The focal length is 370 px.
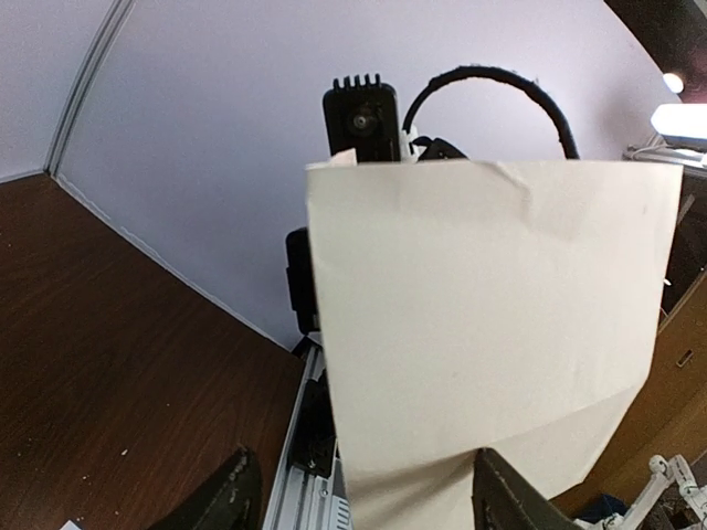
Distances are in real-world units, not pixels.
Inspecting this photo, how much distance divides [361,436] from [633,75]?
0.827m

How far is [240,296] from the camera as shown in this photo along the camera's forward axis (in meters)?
0.719

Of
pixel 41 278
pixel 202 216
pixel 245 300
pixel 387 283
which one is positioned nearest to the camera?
pixel 387 283

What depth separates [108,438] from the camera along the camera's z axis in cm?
32.8

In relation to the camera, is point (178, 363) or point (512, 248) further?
point (178, 363)

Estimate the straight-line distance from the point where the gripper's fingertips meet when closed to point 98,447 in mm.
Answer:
389

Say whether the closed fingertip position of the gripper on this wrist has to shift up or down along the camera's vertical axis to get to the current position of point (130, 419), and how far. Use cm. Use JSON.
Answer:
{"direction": "down", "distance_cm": 12.1}

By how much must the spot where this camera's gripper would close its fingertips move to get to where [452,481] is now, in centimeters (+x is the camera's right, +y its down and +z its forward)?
(2.4, 0.6, 0.1)

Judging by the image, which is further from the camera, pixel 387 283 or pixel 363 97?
pixel 363 97

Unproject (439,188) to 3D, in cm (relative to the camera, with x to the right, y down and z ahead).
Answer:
(1.5, -1.7, 7.1)

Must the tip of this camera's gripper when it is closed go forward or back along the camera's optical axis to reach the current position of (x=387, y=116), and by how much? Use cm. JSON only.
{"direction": "forward", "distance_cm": 7.4}

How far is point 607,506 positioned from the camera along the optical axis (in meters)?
1.663

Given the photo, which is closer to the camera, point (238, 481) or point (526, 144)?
point (238, 481)

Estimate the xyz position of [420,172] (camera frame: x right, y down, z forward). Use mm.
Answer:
(11, -20, 69)

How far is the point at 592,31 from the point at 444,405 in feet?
2.542

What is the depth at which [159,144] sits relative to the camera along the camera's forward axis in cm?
61.9

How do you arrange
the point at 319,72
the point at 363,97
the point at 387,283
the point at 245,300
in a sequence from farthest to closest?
the point at 245,300, the point at 319,72, the point at 363,97, the point at 387,283

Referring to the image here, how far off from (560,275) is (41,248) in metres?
0.674

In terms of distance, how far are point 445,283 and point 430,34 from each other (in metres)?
0.632

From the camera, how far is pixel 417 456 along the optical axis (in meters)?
0.086

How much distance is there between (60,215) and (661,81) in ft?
3.988

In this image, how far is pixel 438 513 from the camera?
0.099 metres

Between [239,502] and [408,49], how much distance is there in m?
0.661

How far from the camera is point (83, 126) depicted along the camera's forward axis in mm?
600

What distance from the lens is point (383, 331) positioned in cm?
7.6

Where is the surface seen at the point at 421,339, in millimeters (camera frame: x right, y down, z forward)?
(13, 14, 79)

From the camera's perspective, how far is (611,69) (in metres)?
0.534
